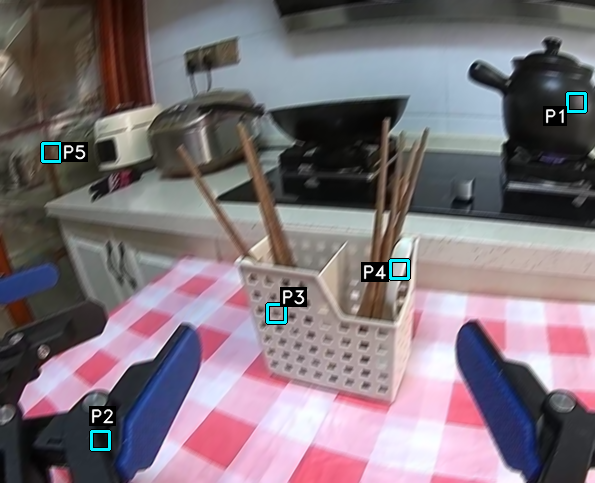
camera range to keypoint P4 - 311 mm
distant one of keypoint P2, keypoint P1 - keypoint P1
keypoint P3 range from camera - 331 mm
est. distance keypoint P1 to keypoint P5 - 1639 mm
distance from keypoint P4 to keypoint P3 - 121 mm
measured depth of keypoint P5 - 1156 mm
